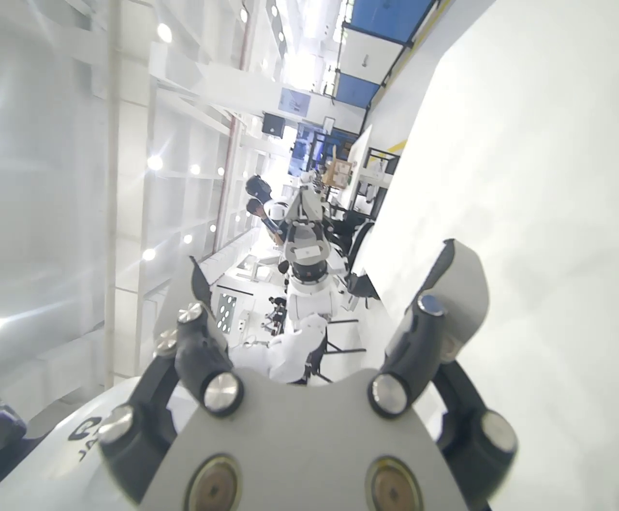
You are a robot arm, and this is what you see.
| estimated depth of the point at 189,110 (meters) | 3.47 |
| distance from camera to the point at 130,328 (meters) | 3.38 |
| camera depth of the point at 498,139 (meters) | 0.28 |
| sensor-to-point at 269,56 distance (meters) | 4.54 |
